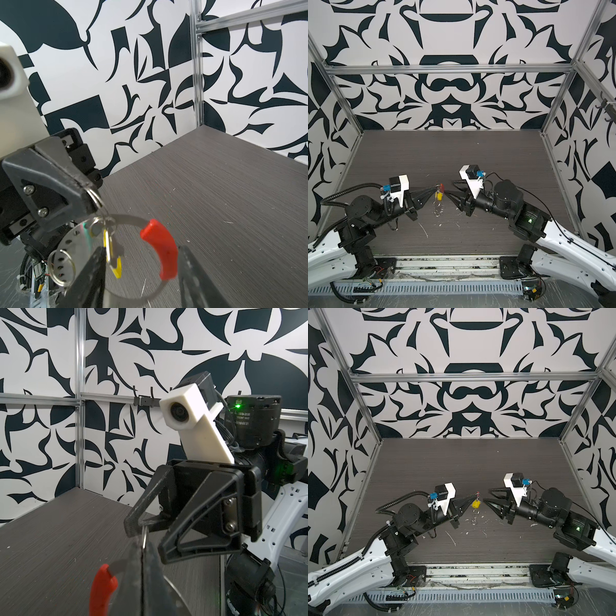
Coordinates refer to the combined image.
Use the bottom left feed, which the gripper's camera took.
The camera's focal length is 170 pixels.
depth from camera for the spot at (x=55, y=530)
around 594 millimeters
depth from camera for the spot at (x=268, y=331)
around 552 millimeters
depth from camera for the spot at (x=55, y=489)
around 800 millimeters
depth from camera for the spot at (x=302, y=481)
around 417 millimeters
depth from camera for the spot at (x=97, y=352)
around 747 millimeters
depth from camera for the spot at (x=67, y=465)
around 848 millimeters
